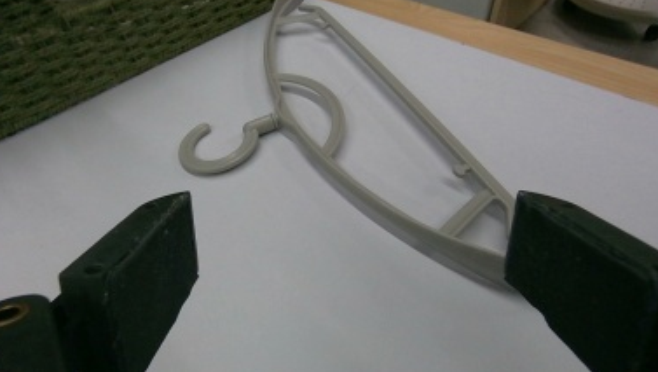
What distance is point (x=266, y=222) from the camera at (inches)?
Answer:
9.7 inches.
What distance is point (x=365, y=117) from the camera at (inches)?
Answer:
12.3 inches.
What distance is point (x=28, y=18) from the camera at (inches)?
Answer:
11.4 inches.
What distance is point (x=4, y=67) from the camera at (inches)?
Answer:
11.5 inches.
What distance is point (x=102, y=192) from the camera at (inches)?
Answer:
10.7 inches.
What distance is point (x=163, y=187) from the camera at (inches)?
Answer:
10.7 inches.
